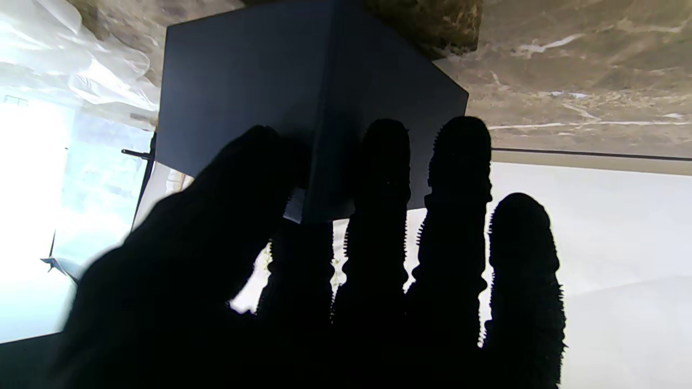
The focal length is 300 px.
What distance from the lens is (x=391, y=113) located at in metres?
0.127

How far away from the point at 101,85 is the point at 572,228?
54.9 centimetres

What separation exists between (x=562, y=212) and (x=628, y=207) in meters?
0.064

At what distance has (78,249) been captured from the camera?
5.968 ft

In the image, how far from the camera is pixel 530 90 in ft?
0.678

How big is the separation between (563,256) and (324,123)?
0.397 metres

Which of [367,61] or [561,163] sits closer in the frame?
[367,61]

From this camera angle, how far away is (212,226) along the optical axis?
0.061 meters

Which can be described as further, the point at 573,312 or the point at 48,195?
the point at 48,195

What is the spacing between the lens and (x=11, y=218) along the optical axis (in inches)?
69.57

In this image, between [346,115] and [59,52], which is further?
[59,52]

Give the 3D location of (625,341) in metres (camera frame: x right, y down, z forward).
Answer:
(0.309, 0.159, 0.325)

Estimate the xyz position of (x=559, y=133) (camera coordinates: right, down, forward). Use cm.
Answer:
(19.9, -6.3, 27.9)

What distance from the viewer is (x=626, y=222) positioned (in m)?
0.337

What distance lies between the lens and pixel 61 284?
2.074m

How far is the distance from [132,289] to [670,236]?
18.56 inches

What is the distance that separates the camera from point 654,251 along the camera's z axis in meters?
0.322

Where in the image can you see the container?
(243,81)
